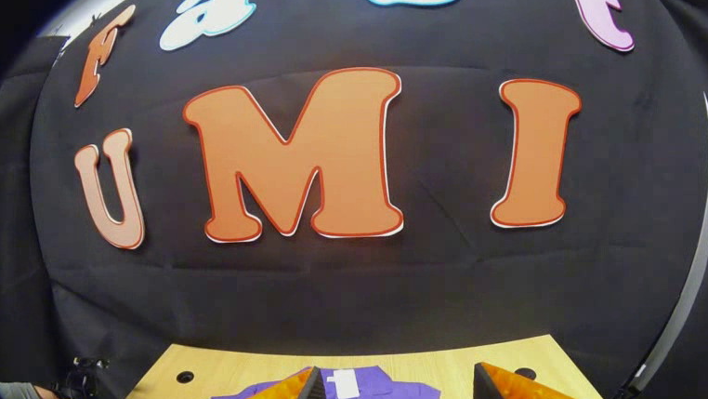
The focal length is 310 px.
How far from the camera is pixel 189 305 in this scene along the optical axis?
59.8 cm

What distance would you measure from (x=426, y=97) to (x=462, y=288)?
405 millimetres

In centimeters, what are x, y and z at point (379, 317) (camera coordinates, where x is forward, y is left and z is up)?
(57.7, -5.0, -27.7)

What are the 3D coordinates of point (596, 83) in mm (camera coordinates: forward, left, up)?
(368, -414, 269)

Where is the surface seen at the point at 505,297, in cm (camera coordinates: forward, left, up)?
(54.2, -32.0, -22.6)

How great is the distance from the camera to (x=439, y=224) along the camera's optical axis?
483 millimetres

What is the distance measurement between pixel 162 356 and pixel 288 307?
527mm

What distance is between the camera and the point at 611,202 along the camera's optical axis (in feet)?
1.446

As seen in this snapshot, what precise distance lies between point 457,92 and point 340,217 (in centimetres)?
28.7

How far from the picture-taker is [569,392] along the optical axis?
36.9cm

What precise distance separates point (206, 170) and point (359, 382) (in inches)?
22.44

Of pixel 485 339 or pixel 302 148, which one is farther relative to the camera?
pixel 485 339

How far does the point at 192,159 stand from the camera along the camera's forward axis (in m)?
0.464

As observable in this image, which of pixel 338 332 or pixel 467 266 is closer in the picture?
pixel 467 266

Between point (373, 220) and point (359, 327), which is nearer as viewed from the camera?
point (373, 220)

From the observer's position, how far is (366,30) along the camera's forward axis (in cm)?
38.9

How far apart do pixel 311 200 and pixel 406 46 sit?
310 millimetres

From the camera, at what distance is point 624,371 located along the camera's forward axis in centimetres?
49.9

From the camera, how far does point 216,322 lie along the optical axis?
0.614 m

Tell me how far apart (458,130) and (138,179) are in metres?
0.586

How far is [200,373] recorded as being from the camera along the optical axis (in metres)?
0.581
